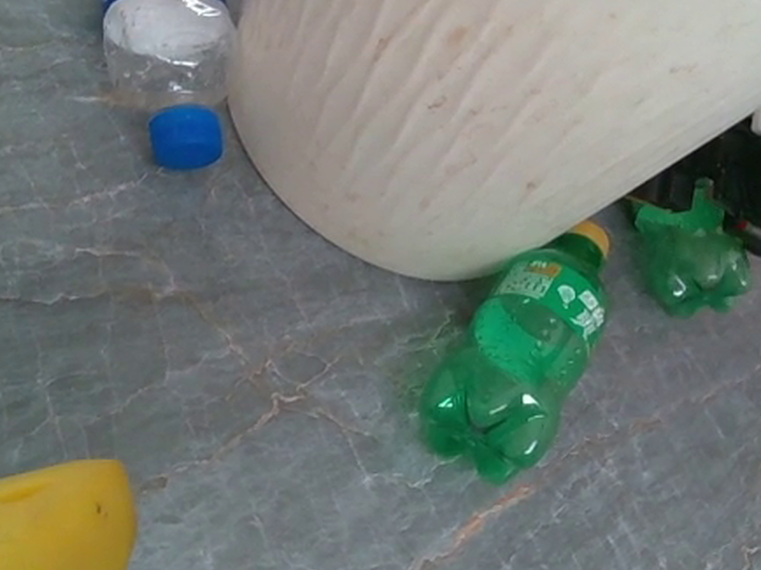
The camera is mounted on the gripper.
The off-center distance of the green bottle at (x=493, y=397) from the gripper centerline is 1.2 cm right.
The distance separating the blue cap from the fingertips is 25.2 cm.
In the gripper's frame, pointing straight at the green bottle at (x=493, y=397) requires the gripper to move down.
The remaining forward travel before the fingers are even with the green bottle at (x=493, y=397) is 16.4 cm.
